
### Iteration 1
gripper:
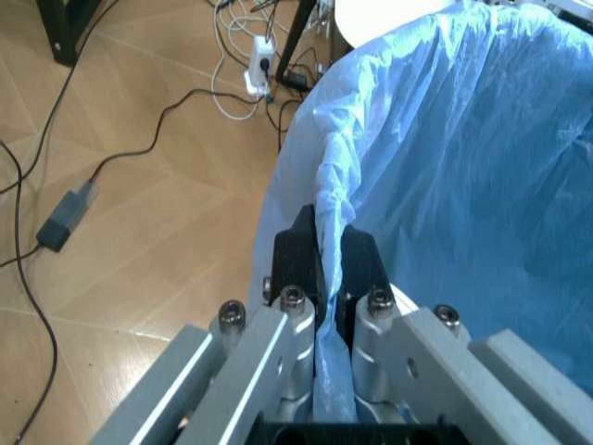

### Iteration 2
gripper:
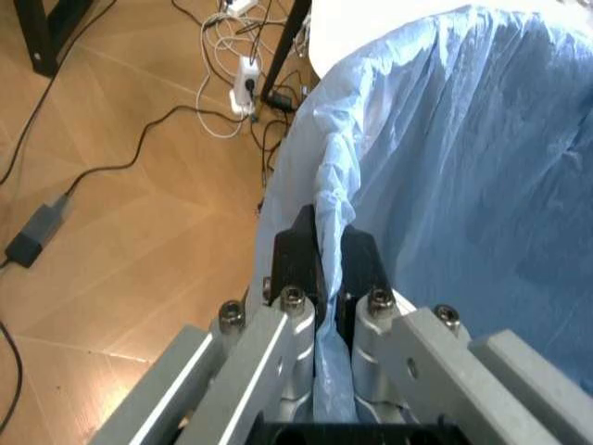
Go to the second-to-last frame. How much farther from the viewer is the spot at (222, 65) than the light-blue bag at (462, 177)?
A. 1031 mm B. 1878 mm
A.
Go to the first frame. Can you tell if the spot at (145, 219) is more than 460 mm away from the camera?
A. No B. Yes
B.
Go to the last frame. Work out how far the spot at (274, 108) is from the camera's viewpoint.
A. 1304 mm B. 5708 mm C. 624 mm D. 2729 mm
A.
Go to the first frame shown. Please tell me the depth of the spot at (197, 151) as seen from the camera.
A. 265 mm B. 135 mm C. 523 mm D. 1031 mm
D.
